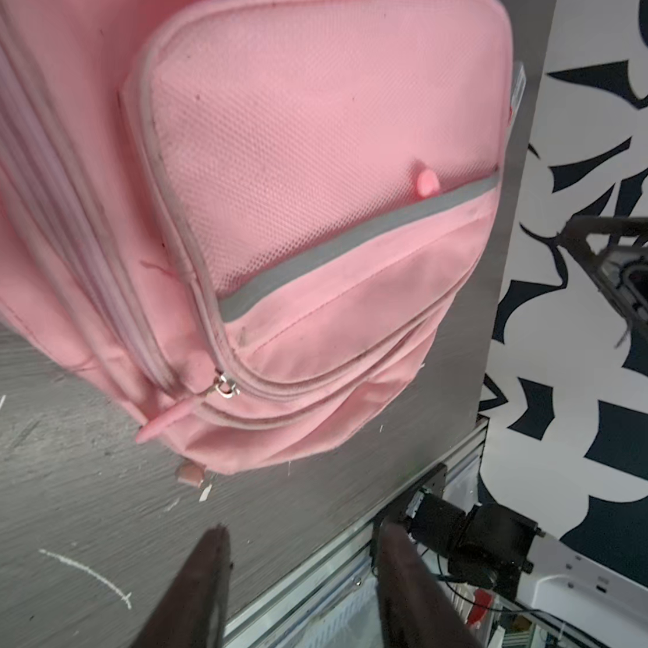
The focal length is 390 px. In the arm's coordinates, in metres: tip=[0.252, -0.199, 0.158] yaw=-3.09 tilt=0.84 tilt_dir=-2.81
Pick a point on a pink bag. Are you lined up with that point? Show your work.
Pink bag: at (199, 183)
Spot straight below the gripper: (134, 435)
Gap right in the image: about 0.024 m
Gap up in the image: about 0.085 m
Image right, in the arm's axes = (cos(yaw), sin(yaw)) = (cos(-3.09), sin(-3.09)) = (-0.999, -0.052)
Image up, in the arm's axes = (-sin(yaw), cos(yaw)) = (0.052, -0.999)
Move = gap right * image right + gap up * image up = 0.024 * (-0.999, -0.052) + 0.085 * (0.052, -0.999) = (-0.020, -0.086) m
Goal = tip + move = (0.252, -0.199) + (-0.020, -0.086) = (0.232, -0.285) m
Distance to move = sqrt((-0.020)^2 + (-0.086)^2) = 0.088 m
Lined up (within 0.02 m)? 0.088 >= 0.02, so no
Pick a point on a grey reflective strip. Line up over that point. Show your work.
Grey reflective strip: at (323, 253)
Spot straight below the gripper: (134, 435)
Gap right in the image: about 0.084 m
Gap up in the image: about 0.060 m
Image right, in the arm's axes = (cos(yaw), sin(yaw)) = (cos(-3.09), sin(-3.09)) = (-0.999, -0.052)
Image up, in the arm's axes = (-sin(yaw), cos(yaw)) = (0.052, -0.999)
Move = gap right * image right + gap up * image up = 0.084 * (-0.999, -0.052) + 0.060 * (0.052, -0.999) = (-0.081, -0.064) m
Goal = tip + move = (0.252, -0.199) + (-0.081, -0.064) = (0.171, -0.263) m
Distance to move = sqrt((-0.081)^2 + (-0.064)^2) = 0.103 m
Already lined up (within 0.02 m)? 0.103 >= 0.02, so no
